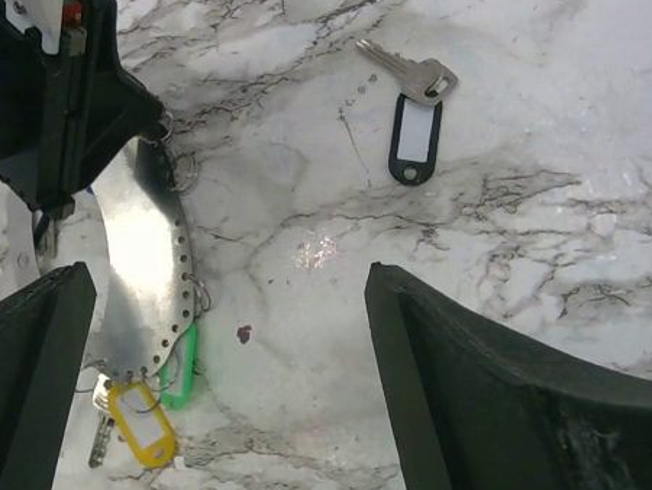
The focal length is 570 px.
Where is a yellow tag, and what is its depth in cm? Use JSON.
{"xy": [142, 421], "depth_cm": 30.5}
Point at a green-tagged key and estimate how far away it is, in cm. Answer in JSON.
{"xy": [177, 370], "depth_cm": 30.2}
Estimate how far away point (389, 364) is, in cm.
13.1
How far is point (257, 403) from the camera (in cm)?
28.4
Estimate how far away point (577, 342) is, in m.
0.236
